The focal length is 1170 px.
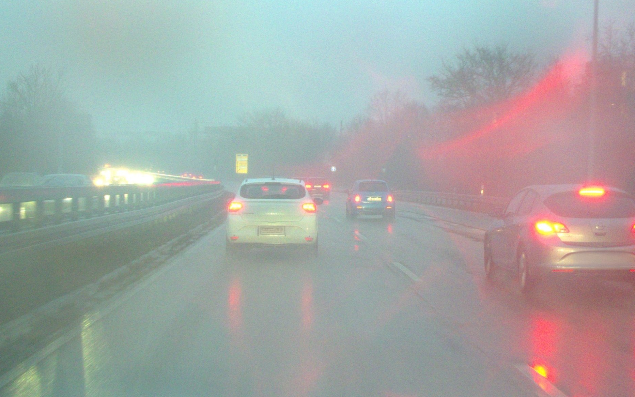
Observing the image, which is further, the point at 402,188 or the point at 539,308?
the point at 402,188

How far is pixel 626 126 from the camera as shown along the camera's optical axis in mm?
14197

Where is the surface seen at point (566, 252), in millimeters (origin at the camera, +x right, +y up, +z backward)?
(3039, -649, -14265)

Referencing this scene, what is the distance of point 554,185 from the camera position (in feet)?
46.9

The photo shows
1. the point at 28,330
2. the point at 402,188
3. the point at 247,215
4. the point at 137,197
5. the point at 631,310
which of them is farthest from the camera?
the point at 402,188

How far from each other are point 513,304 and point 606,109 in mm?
2619

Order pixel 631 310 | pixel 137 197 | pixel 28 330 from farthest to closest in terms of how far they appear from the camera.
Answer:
pixel 137 197 > pixel 631 310 > pixel 28 330

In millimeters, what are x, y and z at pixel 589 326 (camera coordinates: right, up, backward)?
(3287, -1534, -14138)

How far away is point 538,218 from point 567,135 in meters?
1.12

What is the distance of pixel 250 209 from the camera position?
20.6 meters

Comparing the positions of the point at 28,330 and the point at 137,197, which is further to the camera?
the point at 137,197

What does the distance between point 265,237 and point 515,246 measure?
6894 millimetres

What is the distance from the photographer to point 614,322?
14128mm

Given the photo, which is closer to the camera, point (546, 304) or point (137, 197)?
point (546, 304)

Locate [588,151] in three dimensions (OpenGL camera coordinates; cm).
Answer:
(332, 57, -1429)

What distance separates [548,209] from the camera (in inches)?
564

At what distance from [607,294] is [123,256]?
958cm

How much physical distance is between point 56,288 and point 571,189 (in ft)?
21.7

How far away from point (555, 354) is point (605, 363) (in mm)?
602

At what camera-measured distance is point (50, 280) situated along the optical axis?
1535cm

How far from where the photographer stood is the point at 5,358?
945cm

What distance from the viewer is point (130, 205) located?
24.6 meters

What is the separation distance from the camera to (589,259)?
557 inches
